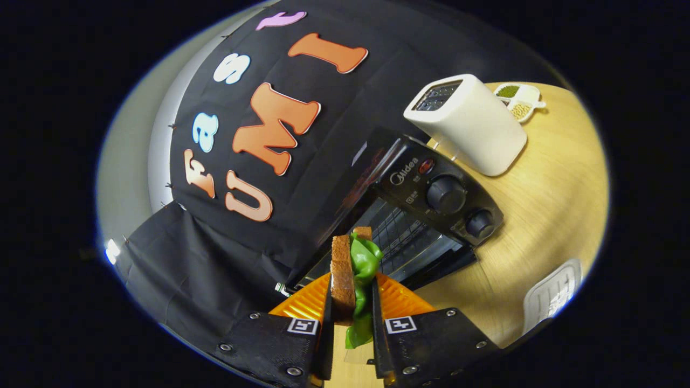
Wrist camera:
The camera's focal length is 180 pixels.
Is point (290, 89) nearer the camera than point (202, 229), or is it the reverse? Point (290, 89).
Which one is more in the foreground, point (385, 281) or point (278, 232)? Point (385, 281).
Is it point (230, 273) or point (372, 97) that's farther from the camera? Point (230, 273).
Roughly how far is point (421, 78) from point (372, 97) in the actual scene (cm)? 19.3 cm.
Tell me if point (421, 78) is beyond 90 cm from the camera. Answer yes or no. No.
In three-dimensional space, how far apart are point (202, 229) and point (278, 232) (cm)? 58.9 cm.
